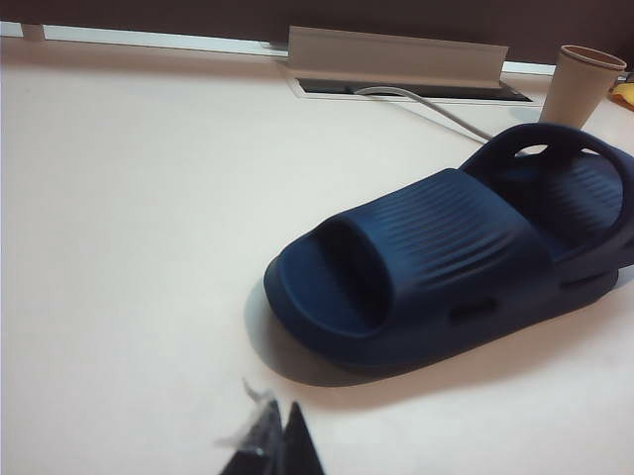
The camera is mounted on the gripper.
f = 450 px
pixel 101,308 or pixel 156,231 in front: Pixel 101,308
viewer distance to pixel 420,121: 0.56 metres
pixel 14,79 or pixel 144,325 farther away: Pixel 14,79
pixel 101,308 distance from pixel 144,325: 0.03 metres
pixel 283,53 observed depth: 0.66 metres
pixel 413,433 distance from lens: 0.23 metres
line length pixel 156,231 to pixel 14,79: 0.29 metres
